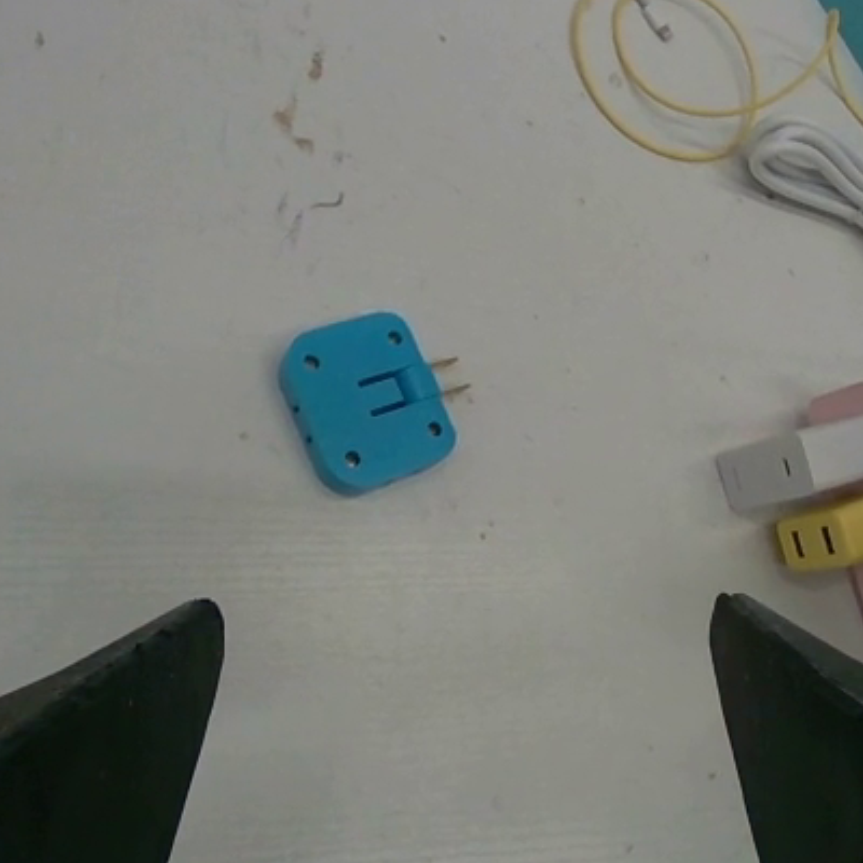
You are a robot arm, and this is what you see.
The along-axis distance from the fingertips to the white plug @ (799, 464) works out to 163 mm.
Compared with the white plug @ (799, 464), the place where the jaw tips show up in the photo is lower.
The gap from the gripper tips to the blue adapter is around 185 mm.
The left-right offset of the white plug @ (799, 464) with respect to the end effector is 133 mm right.
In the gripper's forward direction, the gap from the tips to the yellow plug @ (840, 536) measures 138 mm.
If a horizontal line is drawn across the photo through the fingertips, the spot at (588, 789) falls below it.
